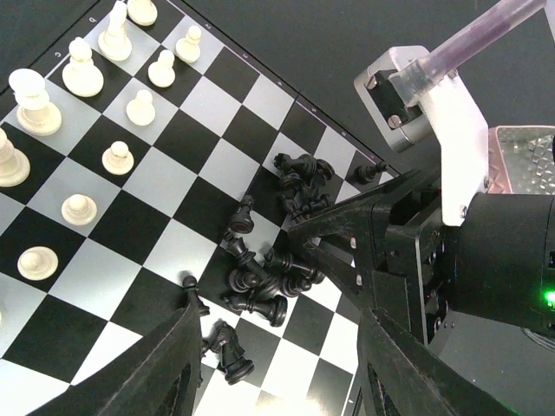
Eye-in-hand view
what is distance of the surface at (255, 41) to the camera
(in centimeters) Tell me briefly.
I'd estimate 27.0cm.
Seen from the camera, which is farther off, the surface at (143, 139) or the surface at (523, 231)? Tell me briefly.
It would be the surface at (143, 139).
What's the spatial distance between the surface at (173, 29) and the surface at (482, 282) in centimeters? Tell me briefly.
~22.8cm
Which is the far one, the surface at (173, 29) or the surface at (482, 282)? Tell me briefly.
That would be the surface at (173, 29).
